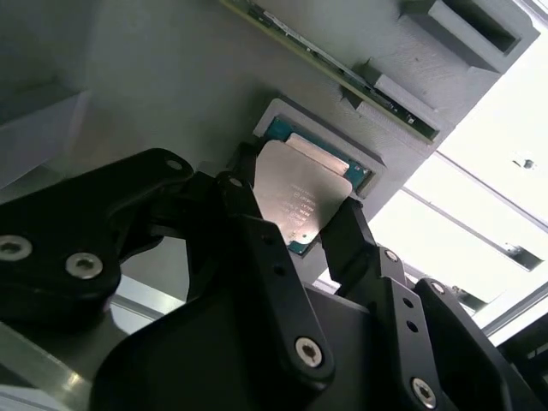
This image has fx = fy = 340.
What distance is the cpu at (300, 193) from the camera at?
~0.144 m
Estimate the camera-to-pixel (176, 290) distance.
~0.199 m
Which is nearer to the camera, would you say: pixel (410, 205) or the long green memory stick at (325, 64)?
the long green memory stick at (325, 64)
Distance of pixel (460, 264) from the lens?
~0.191 m
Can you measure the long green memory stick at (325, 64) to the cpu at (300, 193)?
~0.051 m
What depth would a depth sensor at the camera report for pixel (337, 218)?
~0.147 m
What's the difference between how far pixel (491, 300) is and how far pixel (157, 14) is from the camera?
~0.076 m
